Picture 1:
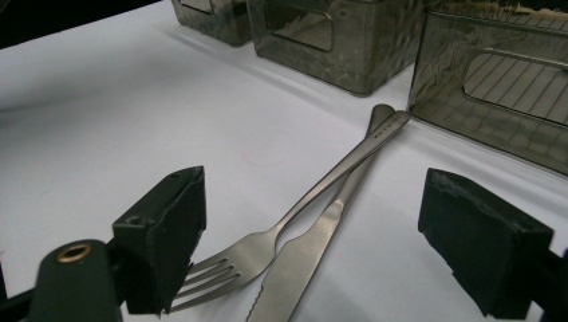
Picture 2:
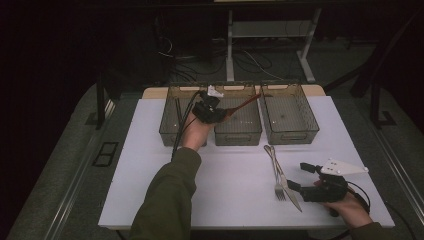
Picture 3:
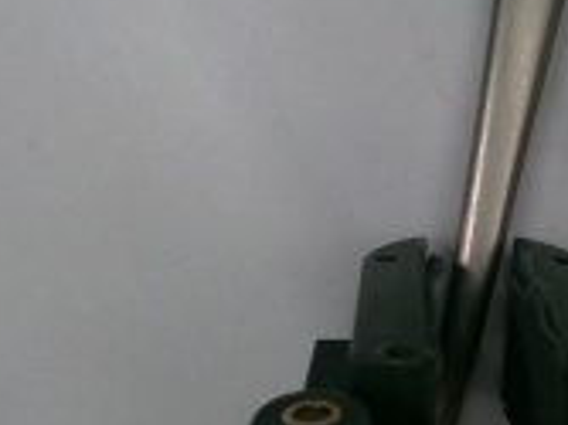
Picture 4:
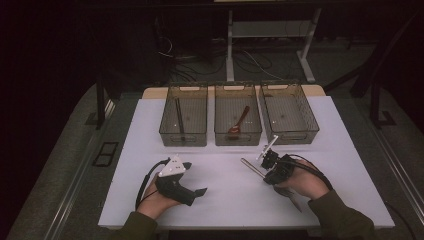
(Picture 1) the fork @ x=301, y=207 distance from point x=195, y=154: 9.6 cm.
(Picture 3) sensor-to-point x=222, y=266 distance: 11.1 cm.
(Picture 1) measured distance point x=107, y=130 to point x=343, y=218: 21.7 cm.
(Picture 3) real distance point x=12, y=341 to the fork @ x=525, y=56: 8.6 cm.
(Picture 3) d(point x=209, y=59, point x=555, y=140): 5.2 cm.
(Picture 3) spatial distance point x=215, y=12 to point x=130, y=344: 5.0 cm.
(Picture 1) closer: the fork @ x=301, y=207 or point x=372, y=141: The fork @ x=301, y=207.
